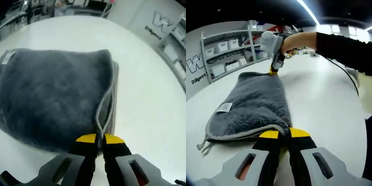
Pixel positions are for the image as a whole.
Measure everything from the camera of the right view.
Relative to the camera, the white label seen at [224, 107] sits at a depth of 17.1 centimetres.
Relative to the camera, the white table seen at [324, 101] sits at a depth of 17.1 centimetres.
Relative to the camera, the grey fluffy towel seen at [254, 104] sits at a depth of 16.6 centimetres.
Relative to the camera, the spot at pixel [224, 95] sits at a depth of 31.5 centimetres.
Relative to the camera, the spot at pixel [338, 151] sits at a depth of 6.9 centimetres.
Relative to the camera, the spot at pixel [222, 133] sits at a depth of 10.5 centimetres.
